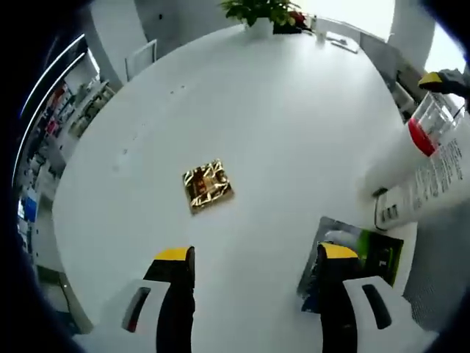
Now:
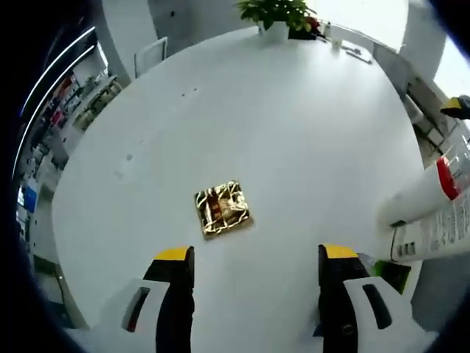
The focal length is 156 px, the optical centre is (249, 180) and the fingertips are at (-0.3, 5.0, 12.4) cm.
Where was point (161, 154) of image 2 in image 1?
[154, 145]
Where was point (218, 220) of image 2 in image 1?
[203, 194]
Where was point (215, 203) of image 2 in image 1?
[200, 180]
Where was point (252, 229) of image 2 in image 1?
[234, 201]
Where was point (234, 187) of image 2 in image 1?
[217, 166]
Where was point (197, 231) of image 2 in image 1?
[184, 206]
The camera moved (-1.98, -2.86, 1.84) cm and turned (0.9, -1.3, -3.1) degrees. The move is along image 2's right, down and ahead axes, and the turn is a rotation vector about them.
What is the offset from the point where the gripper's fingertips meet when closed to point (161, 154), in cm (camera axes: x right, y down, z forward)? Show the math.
In image 1: (154, 145)
Lens distortion: too large to triangulate
Estimated depth ≈ 23.7 cm
Right of the camera ≈ -15.3 cm
Down from the camera ≈ -4.6 cm
Offset = (right, down, depth) - fingertips = (-15.3, -4.6, 23.7) - (-0.3, 5.0, 12.4) = (-15.0, -9.6, 11.3) cm
Between the fingers? no
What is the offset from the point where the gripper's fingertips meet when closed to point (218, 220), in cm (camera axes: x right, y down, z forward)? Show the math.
In image 1: (203, 194)
Lens distortion: small
Corrected for the turn = (203, 194) rotated by (-0.9, 1.3, 3.1) degrees = (206, 194)
Disparity in y = 194 - 220 = -26 px
Pixels from centre = 194 - 180 = 14 px
Depth = (focal length × move down - pixels from centre × move ahead) / disparity = (156 × (-2.86) - 14 × 1.84) / (-26) = (-446.16 - 25.76) / (-26) = -471.92 / (-26) = 18.2 cm
Right of the camera ≈ -3.8 cm
Down from the camera ≈ 4.8 cm
Offset = (right, down, depth) - fingertips = (-3.8, 4.8, 18.2) - (-0.3, 5.0, 12.4) = (-3.5, -0.2, 5.8) cm
Between the fingers? no
